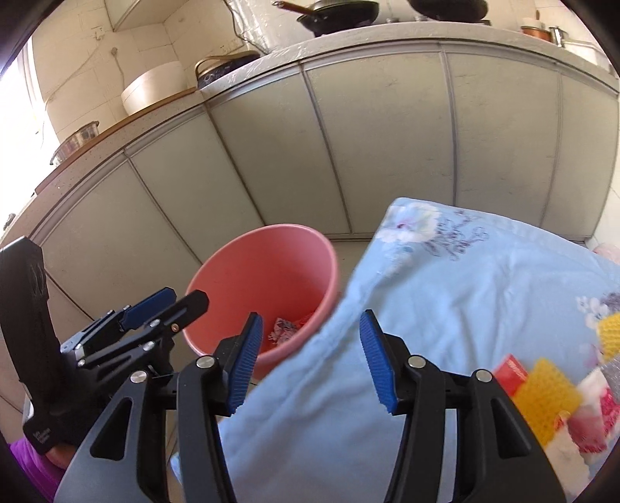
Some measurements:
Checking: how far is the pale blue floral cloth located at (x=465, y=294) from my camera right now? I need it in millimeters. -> ~199 millimeters.
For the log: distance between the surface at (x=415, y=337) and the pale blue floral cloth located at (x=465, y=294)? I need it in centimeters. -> ~6.9 centimeters.
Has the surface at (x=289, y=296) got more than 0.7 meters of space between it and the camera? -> Nope.
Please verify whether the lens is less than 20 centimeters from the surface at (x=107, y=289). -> Nope.
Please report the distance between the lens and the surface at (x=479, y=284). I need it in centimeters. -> ~20.0 centimeters.
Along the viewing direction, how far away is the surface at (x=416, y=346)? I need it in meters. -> ~0.185 meters.
